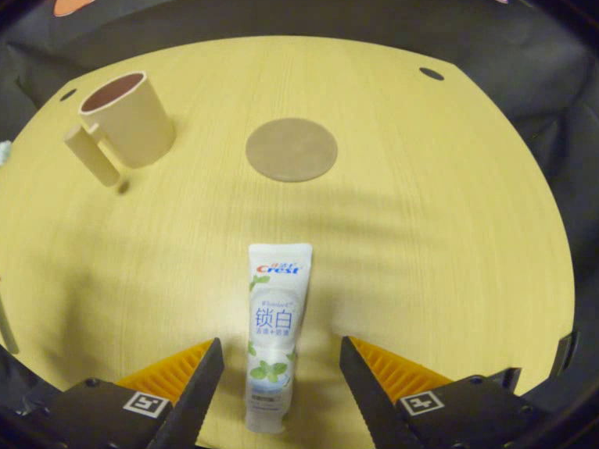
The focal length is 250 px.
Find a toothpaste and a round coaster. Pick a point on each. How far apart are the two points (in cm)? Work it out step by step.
Toothpaste: at (280, 261), depth: about 19.0 cm
Round coaster: at (291, 150), depth: about 24.4 cm
Offset in the image plane: about 12.1 cm
Depth offset = 24.4 - 19.0 = 5.4 cm
Distance = sqrt(offset in the image plane^2 + depth offset^2) = sqrt(12.1^2 + 5.4^2) = 13.3 cm
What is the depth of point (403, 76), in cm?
32.2
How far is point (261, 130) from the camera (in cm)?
25.8
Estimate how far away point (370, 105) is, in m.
0.279
